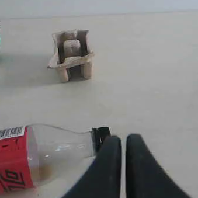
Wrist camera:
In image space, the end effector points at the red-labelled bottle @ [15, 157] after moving down.
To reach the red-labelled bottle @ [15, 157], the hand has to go left.
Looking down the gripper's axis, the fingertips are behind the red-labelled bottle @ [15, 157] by 12.8 centimeters.
